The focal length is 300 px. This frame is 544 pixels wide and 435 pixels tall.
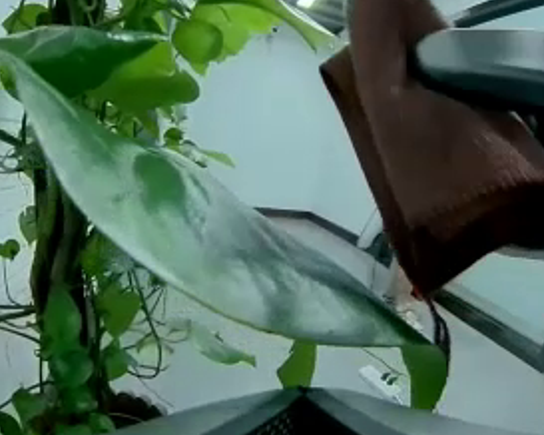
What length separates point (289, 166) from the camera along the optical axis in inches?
166.22

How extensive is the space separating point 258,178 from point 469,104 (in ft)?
13.270

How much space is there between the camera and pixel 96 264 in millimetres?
411

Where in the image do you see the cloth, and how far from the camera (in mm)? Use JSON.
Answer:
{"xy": [433, 138], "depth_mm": 104}

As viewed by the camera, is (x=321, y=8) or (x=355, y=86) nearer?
(x=355, y=86)

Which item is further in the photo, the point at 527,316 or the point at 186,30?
the point at 527,316

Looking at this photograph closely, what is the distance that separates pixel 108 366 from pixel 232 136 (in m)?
3.702

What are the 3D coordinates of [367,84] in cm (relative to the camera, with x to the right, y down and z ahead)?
(3.9, -5.6, 11.8)

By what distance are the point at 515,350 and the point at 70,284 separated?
2.405 metres

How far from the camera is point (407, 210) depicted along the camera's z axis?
106mm

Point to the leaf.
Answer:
(184, 230)

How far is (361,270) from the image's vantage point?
2.775 meters

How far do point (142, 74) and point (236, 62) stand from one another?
4044 mm

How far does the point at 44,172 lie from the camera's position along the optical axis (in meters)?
0.369

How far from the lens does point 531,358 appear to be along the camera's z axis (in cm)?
143.5

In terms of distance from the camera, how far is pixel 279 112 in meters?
4.066

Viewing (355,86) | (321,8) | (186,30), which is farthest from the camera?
(321,8)

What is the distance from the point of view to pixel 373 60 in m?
0.117

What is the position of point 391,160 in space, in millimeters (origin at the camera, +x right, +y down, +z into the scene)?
(46, -23, 112)
